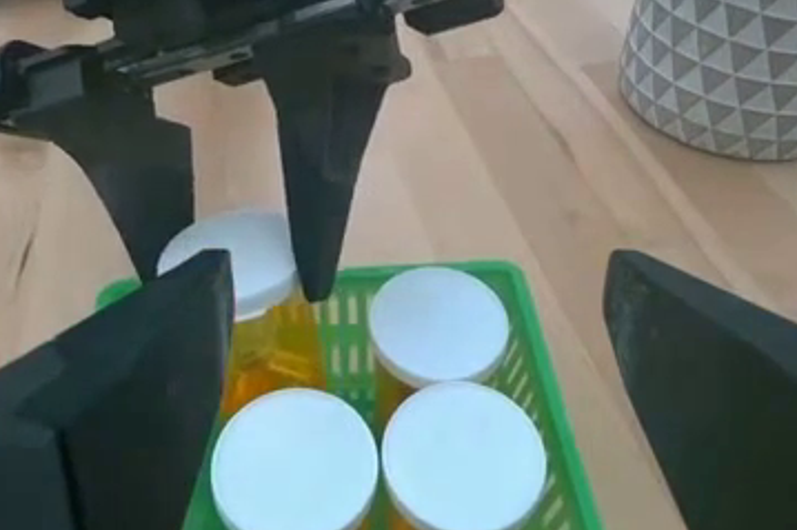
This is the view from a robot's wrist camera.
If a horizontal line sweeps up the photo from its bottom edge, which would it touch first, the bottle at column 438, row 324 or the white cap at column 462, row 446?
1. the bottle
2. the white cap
2. the white cap
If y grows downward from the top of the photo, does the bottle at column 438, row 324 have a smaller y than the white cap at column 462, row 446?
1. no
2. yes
2. yes
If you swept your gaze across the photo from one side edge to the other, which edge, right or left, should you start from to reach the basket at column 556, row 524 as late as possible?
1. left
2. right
1. left
